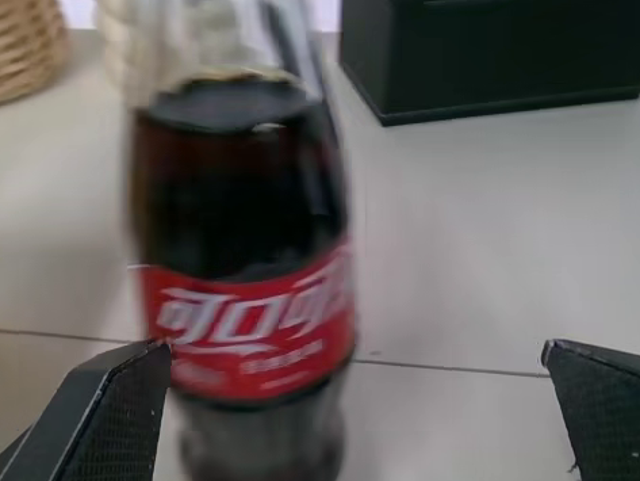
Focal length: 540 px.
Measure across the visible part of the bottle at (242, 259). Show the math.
Real size ≈ 4.8 cm
Endpoints: (136, 267), (349, 251)
Size in the image = √((349 − 136)² + (267 − 251)²) = 214 px
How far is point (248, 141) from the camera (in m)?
0.099
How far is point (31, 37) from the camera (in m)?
0.406
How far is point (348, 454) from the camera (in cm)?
20.3
